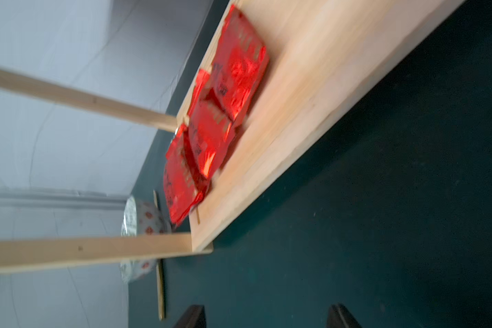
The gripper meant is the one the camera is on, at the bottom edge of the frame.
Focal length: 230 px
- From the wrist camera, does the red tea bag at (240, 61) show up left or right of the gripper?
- left
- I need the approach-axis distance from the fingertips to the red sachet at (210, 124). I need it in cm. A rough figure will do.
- roughly 14cm
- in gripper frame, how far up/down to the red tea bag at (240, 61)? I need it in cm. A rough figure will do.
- 9cm up
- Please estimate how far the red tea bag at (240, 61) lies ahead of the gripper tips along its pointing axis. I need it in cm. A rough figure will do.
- roughly 13cm
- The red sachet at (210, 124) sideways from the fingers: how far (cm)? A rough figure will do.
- 4cm to the left
